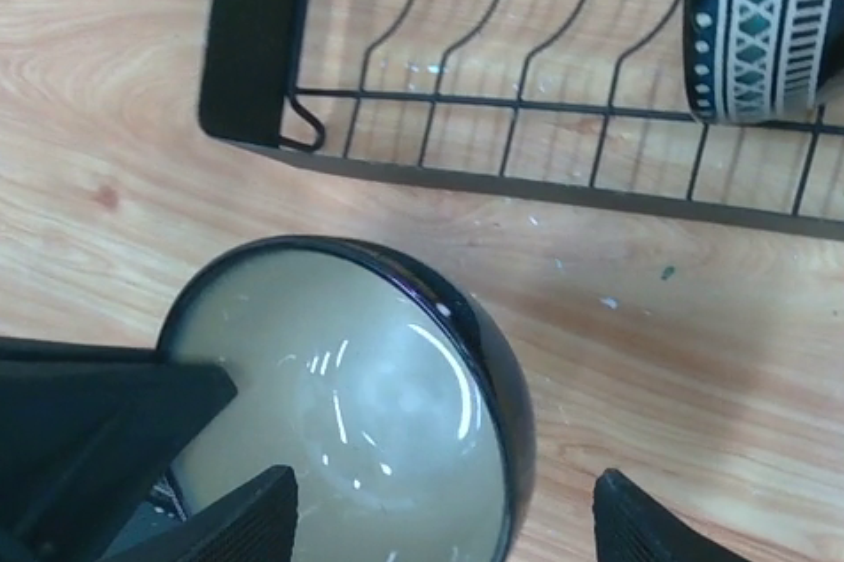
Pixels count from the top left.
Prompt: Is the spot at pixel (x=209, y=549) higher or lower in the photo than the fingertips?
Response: Lower

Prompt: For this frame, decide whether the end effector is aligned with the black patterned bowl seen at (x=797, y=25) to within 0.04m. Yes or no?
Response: No

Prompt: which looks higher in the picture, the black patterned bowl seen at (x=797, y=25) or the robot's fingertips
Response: The black patterned bowl seen at (x=797, y=25)

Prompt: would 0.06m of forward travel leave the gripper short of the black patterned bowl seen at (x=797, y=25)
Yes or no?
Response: Yes

